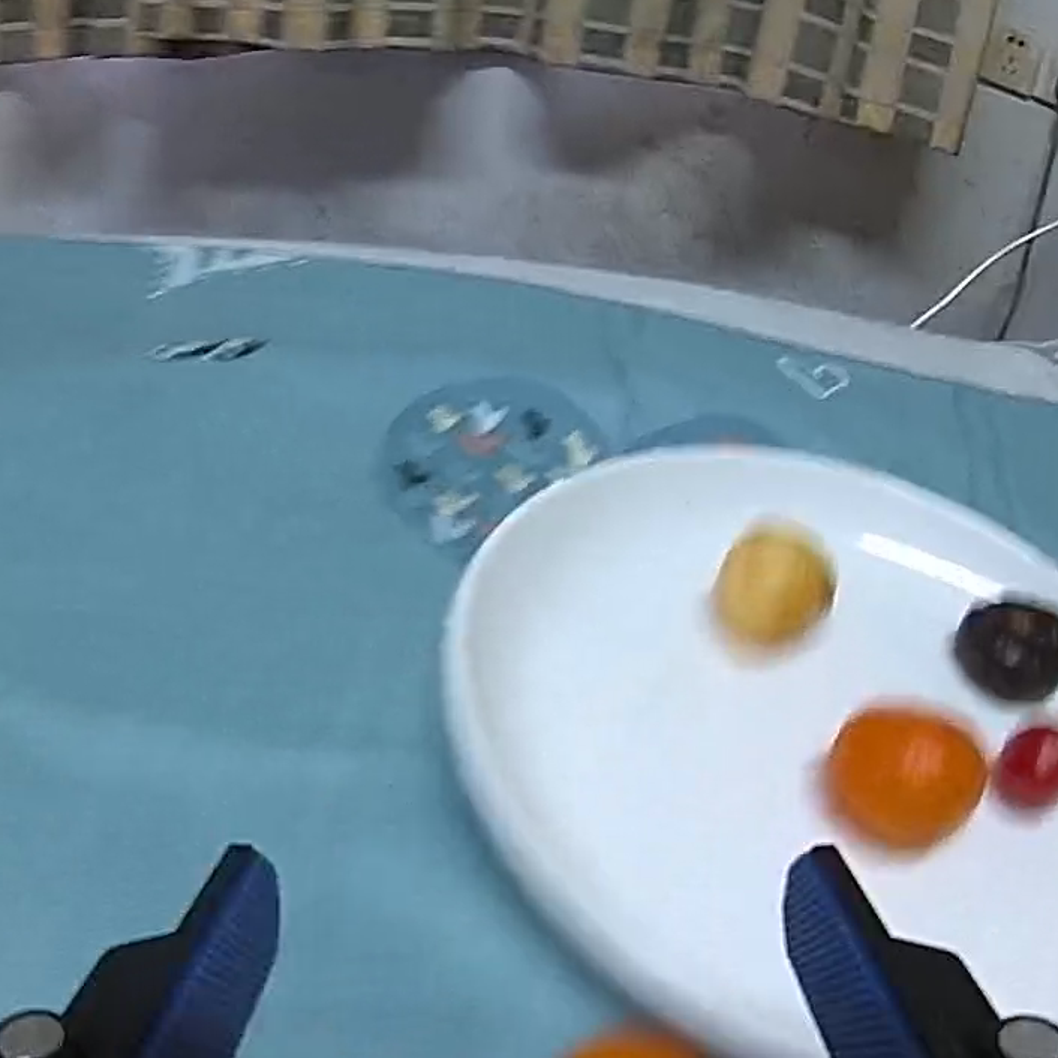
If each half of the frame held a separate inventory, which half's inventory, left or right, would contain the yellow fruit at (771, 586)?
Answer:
right
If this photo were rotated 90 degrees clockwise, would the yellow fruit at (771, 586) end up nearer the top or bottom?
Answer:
bottom
